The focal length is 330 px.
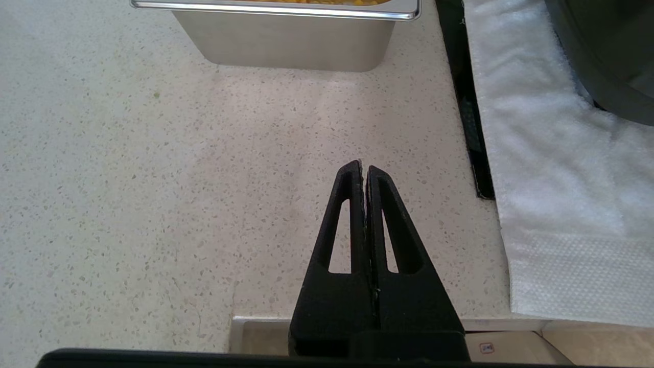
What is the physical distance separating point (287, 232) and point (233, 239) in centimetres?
4.8

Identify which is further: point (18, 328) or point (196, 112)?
point (196, 112)

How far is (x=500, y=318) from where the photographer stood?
0.26m

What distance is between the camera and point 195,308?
0.879 ft

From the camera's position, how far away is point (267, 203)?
12.04 inches

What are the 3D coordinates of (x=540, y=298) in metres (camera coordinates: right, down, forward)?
(0.169, 0.088, 0.261)

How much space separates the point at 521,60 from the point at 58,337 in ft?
1.67

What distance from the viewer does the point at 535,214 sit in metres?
0.29

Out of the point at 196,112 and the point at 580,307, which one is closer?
the point at 580,307

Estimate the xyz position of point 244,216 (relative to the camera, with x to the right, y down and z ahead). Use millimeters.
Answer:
(-75, 26, 300)

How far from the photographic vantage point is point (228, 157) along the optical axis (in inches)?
12.90

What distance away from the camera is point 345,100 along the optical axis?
35.7cm

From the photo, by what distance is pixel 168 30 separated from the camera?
1.341 ft

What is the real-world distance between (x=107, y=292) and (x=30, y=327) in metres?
0.06

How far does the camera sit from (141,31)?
0.41 m

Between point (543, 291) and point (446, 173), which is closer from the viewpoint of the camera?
point (543, 291)

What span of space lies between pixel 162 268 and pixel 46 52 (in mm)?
328

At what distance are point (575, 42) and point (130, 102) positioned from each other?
1.439 ft

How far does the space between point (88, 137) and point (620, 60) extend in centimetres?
50.1

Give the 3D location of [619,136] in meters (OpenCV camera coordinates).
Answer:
(0.274, -0.049, 0.309)

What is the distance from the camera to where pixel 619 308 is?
0.832ft
